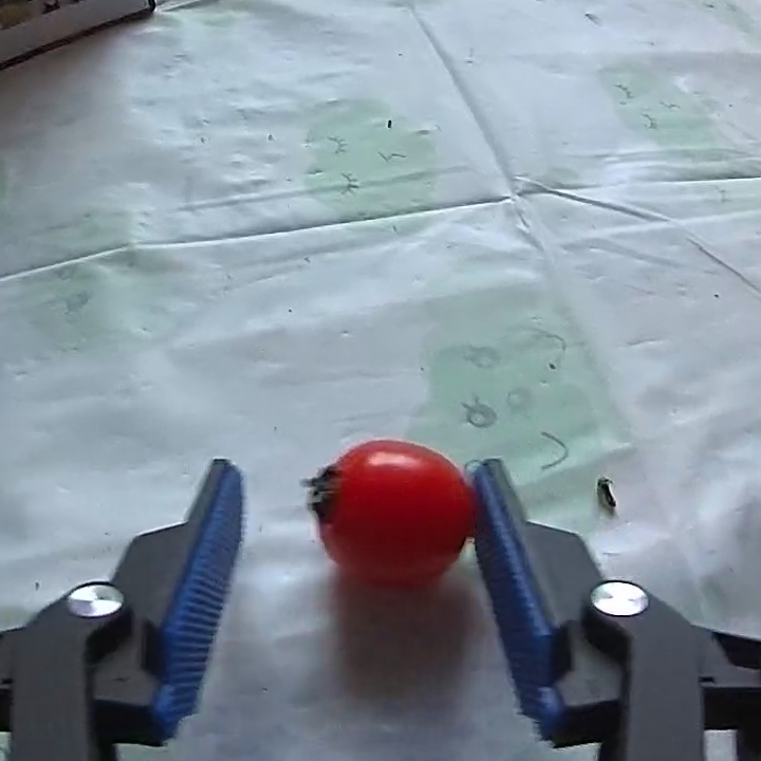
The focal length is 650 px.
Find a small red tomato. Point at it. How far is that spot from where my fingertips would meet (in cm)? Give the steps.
Where the fingertips would meet: pixel (351, 486), depth ≈ 13.1 cm
Small red tomato: pixel (396, 512), depth ≈ 11.0 cm
Forward = object depth - fingertip depth = 11.0 - 13.1 = -2.1 cm
Right of the fingertips ≈ 0.8 cm
Down from the fingertips ≈ -0.1 cm
Straight-line distance = √(forward² + right² + down²) = √((-2.1)² + 0.8² + (-0.1)²) = 2.2 cm
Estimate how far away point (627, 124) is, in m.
0.224
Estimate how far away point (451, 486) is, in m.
0.114
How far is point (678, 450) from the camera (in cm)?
13.8
